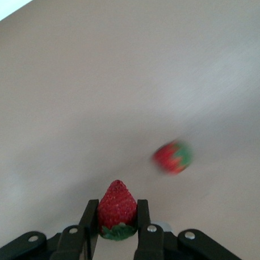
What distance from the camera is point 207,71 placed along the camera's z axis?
22.7 cm

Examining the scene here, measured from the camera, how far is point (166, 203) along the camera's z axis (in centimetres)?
24.1

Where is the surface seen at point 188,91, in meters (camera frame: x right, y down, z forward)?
(0.061, -0.040, 0.231)

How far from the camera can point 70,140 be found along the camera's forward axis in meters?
0.25

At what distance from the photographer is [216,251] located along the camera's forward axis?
0.314 ft

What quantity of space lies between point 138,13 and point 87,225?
0.686 feet

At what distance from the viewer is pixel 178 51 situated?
0.23m

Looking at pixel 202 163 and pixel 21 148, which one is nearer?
pixel 202 163

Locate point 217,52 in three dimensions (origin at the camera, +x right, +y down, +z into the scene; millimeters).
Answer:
(90, -80, 225)

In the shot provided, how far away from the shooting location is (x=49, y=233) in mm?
259

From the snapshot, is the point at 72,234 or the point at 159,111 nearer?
the point at 72,234

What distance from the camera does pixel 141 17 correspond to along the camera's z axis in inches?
9.08

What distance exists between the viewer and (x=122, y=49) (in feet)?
0.77

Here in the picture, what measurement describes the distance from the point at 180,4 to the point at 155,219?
0.23m

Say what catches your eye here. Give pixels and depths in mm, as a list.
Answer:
- red strawberry (117, 206): 147 mm

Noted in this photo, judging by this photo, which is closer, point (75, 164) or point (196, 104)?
point (196, 104)

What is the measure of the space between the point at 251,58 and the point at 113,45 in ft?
0.47

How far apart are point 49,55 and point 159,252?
0.749 feet
